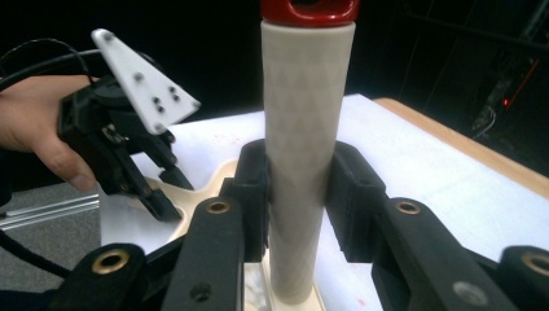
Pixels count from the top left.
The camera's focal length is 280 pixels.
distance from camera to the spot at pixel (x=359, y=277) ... 24cm
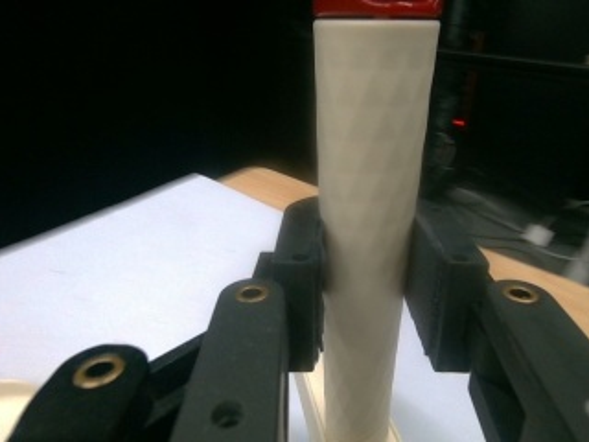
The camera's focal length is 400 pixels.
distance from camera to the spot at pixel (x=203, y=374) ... 5cm
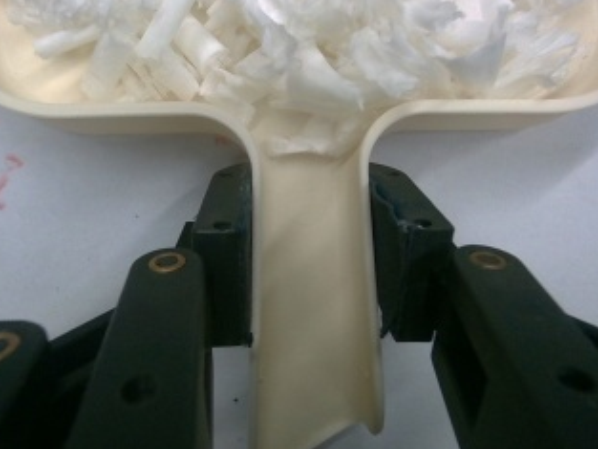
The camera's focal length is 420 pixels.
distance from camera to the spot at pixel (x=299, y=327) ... 10cm
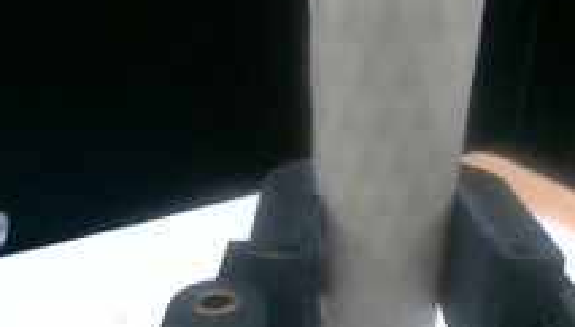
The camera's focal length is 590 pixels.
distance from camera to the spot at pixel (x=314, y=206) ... 9cm
